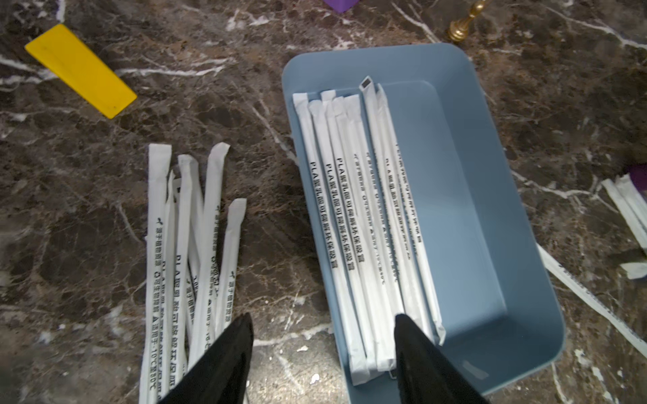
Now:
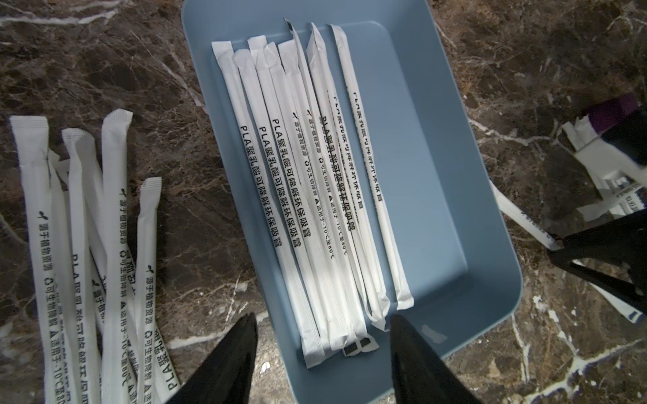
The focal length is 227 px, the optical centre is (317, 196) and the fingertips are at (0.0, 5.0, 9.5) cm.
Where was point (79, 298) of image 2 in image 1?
[177, 291]
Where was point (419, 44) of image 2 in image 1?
[465, 103]
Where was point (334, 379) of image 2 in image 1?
[380, 399]
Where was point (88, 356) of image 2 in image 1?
[179, 342]
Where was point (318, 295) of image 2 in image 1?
[368, 317]
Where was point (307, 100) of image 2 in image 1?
[367, 144]
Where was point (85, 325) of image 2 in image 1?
[179, 315]
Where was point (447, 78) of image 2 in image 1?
[491, 133]
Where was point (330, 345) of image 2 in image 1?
[376, 366]
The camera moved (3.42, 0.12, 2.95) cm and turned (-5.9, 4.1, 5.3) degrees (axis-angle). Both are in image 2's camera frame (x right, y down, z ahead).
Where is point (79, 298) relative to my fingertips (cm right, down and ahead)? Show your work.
Same point in image 1: (177, 291)
Lens distortion: small
With the camera's turn undone = (177, 291) rotated by (5.9, -4.1, -5.3) degrees = (168, 281)
Shift in x = 168 − 79 = 89 px
Pixels from centre = 168 − 317 = -149 px
Depth = (focal length × move right − pixels from centre × move ahead) ÷ shift = (227 × 3.42 − (-149) × 2.95) ÷ 89 = (776.34 − (-439.55)) ÷ 89 = 1215.89 ÷ 89 = 13.7 cm
Right of the camera ≈ -14.4 cm
Down from the camera ≈ 5.8 cm
From the fingertips = (right, down, depth) − fingertips = (-14.4, 5.8, 13.7) − (0.0, 5.0, 9.5) = (-14.4, 0.8, 4.2) cm
Would closing now pinch that exact spot? no
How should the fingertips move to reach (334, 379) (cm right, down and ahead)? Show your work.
Same point in image 1: (380, 399)
Lens distortion: small
With the camera's turn undone = (380, 399) rotated by (5.9, -4.1, -5.3) degrees = (374, 352)
Shift in x = 374 − 334 = 40 px
Pixels from centre = 374 − 317 = 57 px
Depth = (focal length × move right − pixels from centre × move ahead) ÷ shift = (227 × 3.42 − 57 × 2.95) ÷ 40 = (776.34 − 168.15) ÷ 40 = 608.19 ÷ 40 = 15.2 cm
Right of the camera ≈ 1.1 cm
Down from the camera ≈ 11.6 cm
From the fingertips = (right, down, depth) − fingertips = (1.1, 11.6, 15.2) − (0.0, 5.0, 9.5) = (1.1, 6.6, 5.7) cm
Would closing now pinch that exact spot? no
